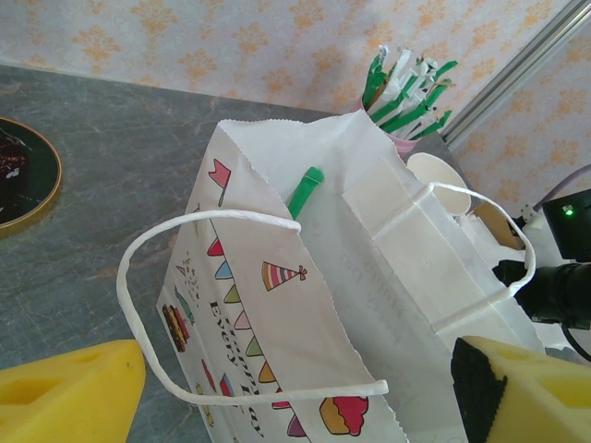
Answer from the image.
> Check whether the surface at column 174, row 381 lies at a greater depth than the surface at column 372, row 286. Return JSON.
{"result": true}
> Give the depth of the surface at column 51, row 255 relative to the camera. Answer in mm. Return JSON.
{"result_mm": 370}
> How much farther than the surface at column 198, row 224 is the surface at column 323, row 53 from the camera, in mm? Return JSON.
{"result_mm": 401}
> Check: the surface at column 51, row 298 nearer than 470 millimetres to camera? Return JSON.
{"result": true}
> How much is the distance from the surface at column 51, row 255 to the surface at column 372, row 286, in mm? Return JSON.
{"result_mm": 323}
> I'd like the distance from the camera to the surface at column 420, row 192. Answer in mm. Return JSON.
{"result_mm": 231}
